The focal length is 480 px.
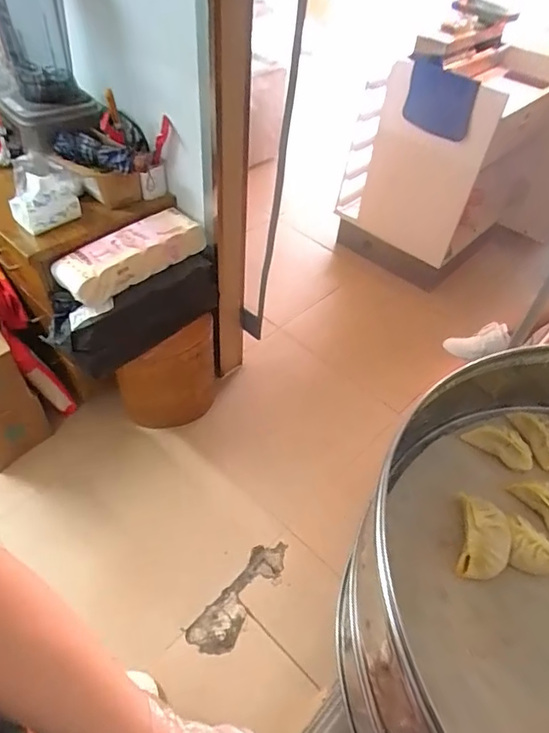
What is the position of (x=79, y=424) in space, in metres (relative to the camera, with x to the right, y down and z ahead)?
(-0.668, 0.198, 1.635)

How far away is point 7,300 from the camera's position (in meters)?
1.517

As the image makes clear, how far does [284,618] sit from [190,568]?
1.000 feet

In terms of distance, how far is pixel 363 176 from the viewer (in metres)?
2.166

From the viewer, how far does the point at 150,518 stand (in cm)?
147.4

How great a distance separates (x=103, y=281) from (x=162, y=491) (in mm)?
687

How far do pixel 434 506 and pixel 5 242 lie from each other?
1.305 metres

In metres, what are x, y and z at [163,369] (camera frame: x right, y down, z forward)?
(-0.358, 0.009, 1.539)

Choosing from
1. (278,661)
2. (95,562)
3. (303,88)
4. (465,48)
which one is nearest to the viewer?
(278,661)

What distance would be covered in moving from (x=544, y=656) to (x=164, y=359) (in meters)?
1.274

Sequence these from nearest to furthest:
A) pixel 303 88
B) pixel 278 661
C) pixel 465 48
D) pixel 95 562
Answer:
pixel 278 661 → pixel 95 562 → pixel 465 48 → pixel 303 88

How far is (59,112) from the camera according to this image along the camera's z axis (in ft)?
4.031

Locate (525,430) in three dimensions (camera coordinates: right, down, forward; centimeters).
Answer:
(29.1, 7.4, 55.3)

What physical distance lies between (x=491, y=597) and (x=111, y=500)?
4.310ft

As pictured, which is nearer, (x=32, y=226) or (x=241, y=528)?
(x=32, y=226)

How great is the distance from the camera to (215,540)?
4.719 ft

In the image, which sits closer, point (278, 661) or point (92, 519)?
point (278, 661)

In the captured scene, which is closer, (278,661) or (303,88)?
(278,661)

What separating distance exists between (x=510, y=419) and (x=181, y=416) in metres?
1.288

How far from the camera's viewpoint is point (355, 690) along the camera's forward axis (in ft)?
1.505

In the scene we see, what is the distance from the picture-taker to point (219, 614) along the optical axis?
129.7cm

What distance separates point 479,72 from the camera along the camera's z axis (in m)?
1.690

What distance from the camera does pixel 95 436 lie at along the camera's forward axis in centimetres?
162.9
